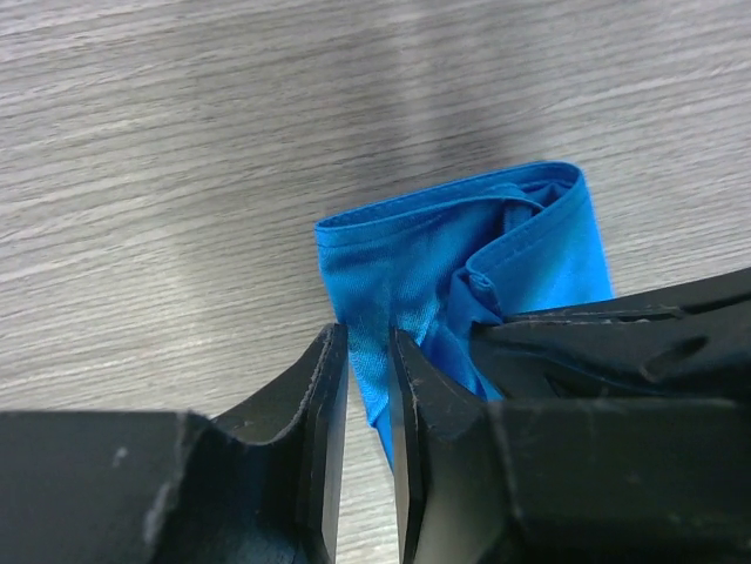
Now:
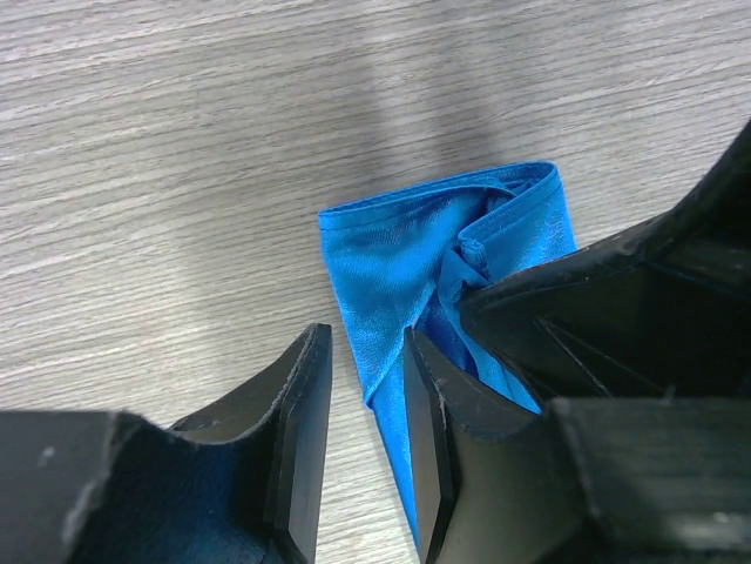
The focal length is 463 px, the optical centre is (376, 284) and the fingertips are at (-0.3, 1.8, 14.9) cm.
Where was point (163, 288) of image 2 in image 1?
[163, 298]
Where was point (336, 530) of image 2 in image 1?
[347, 541]
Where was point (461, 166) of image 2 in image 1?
[494, 167]
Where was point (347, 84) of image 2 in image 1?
[369, 70]
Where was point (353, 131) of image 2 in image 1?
[374, 125]
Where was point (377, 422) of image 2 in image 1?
[381, 440]
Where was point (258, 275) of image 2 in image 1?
[266, 285]
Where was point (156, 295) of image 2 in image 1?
[155, 306]
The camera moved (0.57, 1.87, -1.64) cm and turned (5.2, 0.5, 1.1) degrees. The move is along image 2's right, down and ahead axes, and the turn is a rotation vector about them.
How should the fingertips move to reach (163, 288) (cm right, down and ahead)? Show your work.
Match in image 1: (163, 298)
Lens distortion: small
Without the rotation = (163, 298) rotated by (-5.2, -0.5, -1.1) degrees = (157, 345)
Disparity in y = 345 − 288 = 57 px
Pixels from centre = 345 − 284 = 61 px
Depth = (focal length × move down − pixels from centre × move ahead) ÷ disparity = (463 × 1.87 − 61 × (-1.64)) ÷ 57 = (865.81 − (-100.04)) ÷ 57 = 965.85 ÷ 57 = 16.9 cm
Right of the camera = (x − centre x) × depth ÷ focal length = (163 − 376) × 16.9 ÷ 463 = -7.8 cm
Down from the camera = (y − centre y) × depth ÷ focal length = (288 − 284) × 16.9 ÷ 463 = 0.1 cm
Offset = (right, down, depth) − fingertips = (-7.8, 0.1, 16.9) − (-0.3, 1.8, 14.9) = (-7.5, -1.7, 2.0) cm
Between the fingers? no
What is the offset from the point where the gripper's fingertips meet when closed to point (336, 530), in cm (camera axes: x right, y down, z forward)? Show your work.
Match in image 1: (347, 541)
Lens distortion: small
Without the rotation = (347, 541) rotated by (-5.2, -0.5, -1.1) degrees = (347, 600)
Disparity in y = 600 − 530 = 70 px
Pixels from centre = 600 − 284 = 316 px
Depth = (focal length × move down − pixels from centre × move ahead) ÷ disparity = (463 × 1.87 − 316 × (-1.64)) ÷ 70 = (865.81 − (-518.24)) ÷ 70 = 1384.05 ÷ 70 = 19.8 cm
Right of the camera = (x − centre x) × depth ÷ focal length = (336 − 376) × 19.8 ÷ 463 = -1.7 cm
Down from the camera = (y − centre y) × depth ÷ focal length = (530 − 284) × 19.8 ÷ 463 = 10.5 cm
Offset = (right, down, depth) − fingertips = (-1.7, 10.5, 19.8) − (-0.3, 1.8, 14.9) = (-1.4, 8.7, 4.9) cm
Between the fingers? no
